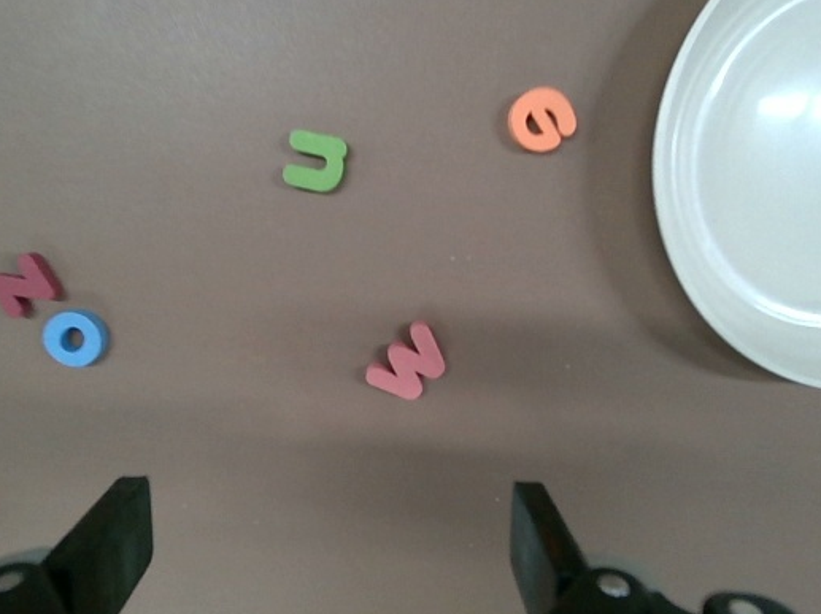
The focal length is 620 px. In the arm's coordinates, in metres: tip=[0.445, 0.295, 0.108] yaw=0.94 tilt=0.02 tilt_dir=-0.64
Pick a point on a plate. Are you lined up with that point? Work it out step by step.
Plate: at (766, 154)
Spot straight below the gripper: (351, 370)
Gap right in the picture ≈ 0.178 m
Gap up in the picture ≈ 0.094 m
Picture right, in the arm's axes = (cos(yaw), sin(yaw)) = (cos(0.94), sin(0.94)) = (0.590, 0.808)
Picture up, in the arm's axes = (-sin(yaw), cos(yaw)) = (-0.808, 0.590)
Move = gap right * picture right + gap up * picture up = 0.178 * (0.590, 0.808) + 0.094 * (-0.808, 0.590) = (0.029, 0.199) m
Target = tip + move = (0.445, 0.295) + (0.029, 0.199) = (0.474, 0.494) m
Length of the move = sqrt(0.029^2 + 0.199^2) = 0.201 m
Lined up (within 0.02 m)? 0.201 >= 0.02, so no
